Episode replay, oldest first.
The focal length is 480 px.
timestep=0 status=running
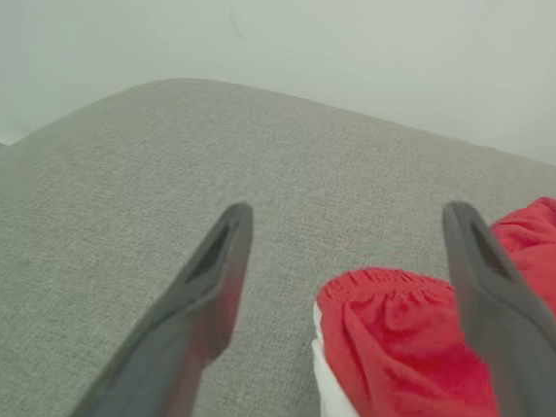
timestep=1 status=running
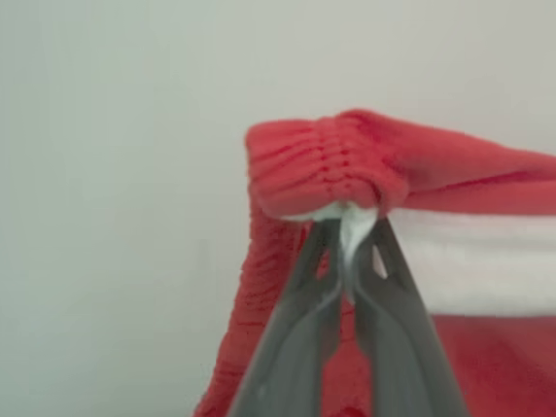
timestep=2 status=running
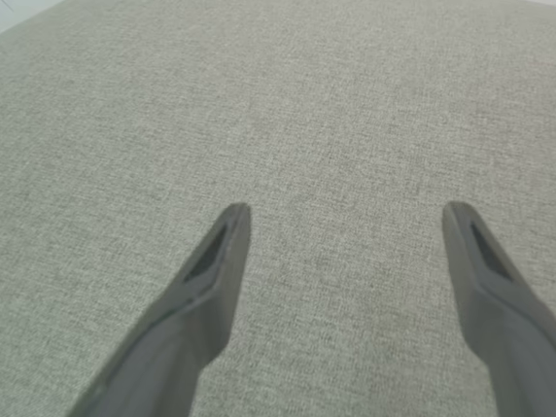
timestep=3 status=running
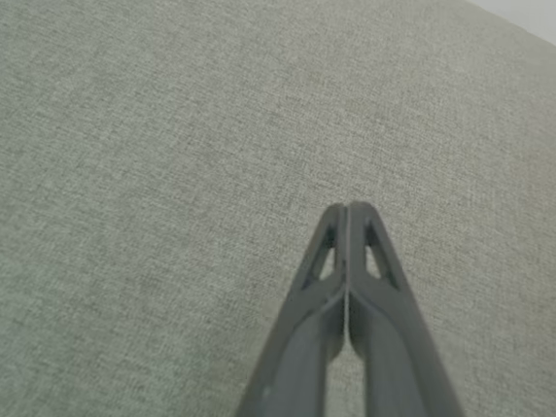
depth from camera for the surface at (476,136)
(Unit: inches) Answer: 9.4 inches
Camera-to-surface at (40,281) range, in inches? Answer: 6.0 inches
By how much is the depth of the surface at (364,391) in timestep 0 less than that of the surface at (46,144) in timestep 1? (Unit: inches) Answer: 7.8 inches
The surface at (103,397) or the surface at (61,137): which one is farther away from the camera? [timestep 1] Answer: The surface at (103,397)
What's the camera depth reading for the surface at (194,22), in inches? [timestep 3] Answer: 9.3 inches
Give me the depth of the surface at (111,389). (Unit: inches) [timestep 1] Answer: 18.3 inches
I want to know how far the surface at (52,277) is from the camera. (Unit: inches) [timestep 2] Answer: 7.9 inches
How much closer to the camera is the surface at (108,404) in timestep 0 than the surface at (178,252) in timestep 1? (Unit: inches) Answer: 13.6 inches
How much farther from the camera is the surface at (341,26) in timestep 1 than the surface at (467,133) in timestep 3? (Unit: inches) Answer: 4.2 inches
